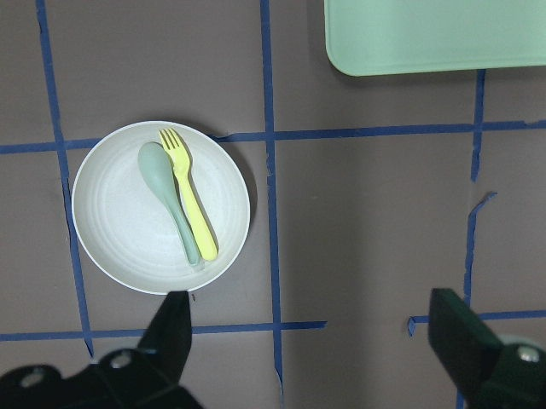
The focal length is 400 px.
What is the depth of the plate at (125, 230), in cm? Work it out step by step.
True size: about 19.3 cm
Edge pixels: (73, 217), (247, 196)
Size in pixels = sqrt((247 - 73)^2 + (217 - 196)^2) = 175 px
Distance = focal length * true size / size in pixels = 400 * 19.3 / 175 = 44.1 cm
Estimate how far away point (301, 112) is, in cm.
44.5
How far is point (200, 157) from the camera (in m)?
0.45
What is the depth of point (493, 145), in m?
0.45
